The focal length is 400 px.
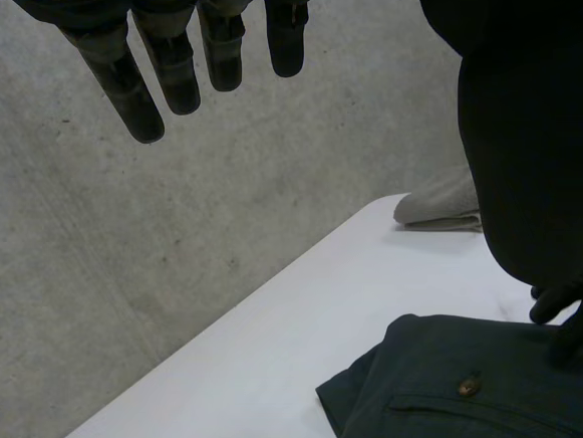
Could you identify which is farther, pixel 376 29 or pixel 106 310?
pixel 376 29

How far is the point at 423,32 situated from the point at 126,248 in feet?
3.510

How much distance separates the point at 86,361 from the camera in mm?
624

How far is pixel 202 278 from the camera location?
2.448 ft

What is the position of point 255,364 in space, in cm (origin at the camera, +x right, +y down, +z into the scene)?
(-4.9, 19.8, 53.2)

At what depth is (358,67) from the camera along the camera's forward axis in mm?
1032

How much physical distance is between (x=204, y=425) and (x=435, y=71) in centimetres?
118.9

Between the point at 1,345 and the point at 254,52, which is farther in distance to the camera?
the point at 254,52

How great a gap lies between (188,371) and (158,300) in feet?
0.485

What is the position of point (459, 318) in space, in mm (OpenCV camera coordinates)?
(157, 94, 361)

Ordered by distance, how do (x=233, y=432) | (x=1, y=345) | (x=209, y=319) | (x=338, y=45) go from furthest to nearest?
1. (x=338, y=45)
2. (x=209, y=319)
3. (x=1, y=345)
4. (x=233, y=432)

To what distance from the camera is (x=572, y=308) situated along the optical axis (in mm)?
367

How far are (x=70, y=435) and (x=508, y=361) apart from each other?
0.627 meters

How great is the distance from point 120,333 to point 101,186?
246 mm

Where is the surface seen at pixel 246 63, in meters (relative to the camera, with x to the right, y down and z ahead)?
(-0.094, -0.325, 0.835)

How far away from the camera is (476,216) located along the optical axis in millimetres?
594

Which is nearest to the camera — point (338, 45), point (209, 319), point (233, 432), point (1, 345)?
point (233, 432)

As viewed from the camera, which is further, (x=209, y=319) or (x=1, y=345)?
(x=209, y=319)

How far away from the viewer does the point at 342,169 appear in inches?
38.46

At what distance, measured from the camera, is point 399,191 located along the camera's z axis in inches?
43.33

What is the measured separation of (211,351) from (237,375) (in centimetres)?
12.2

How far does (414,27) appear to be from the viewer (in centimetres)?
118.2

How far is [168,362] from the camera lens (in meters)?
0.680
